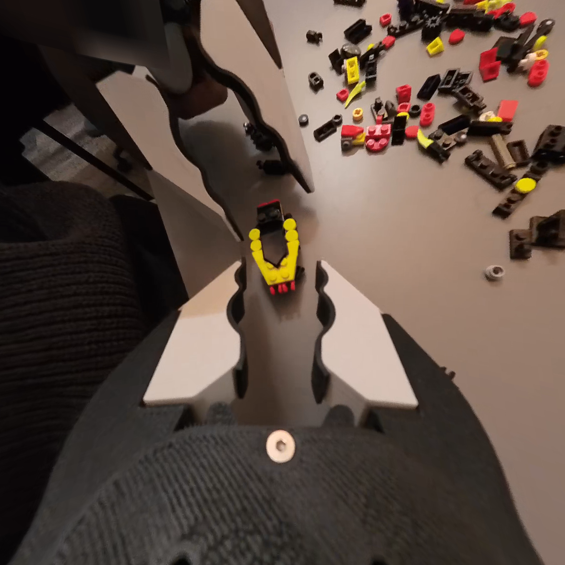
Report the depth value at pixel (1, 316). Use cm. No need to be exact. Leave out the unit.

11

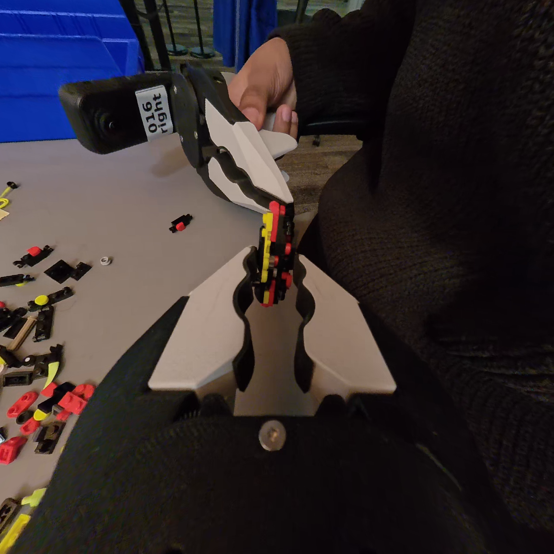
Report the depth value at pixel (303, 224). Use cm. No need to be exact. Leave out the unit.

27

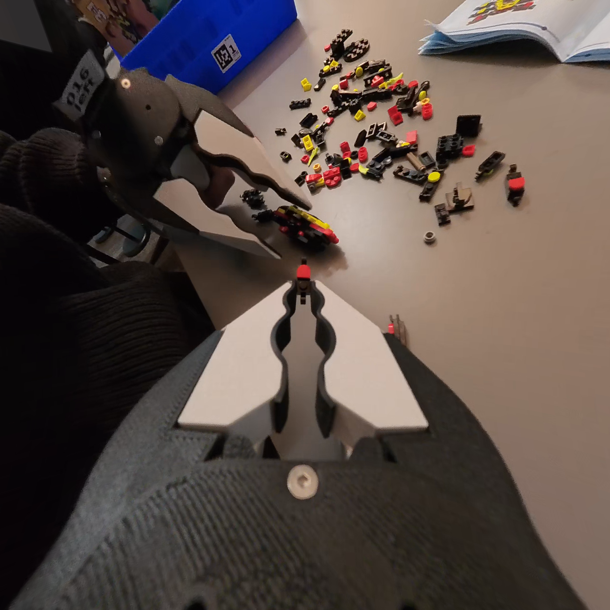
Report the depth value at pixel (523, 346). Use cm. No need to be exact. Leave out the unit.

14

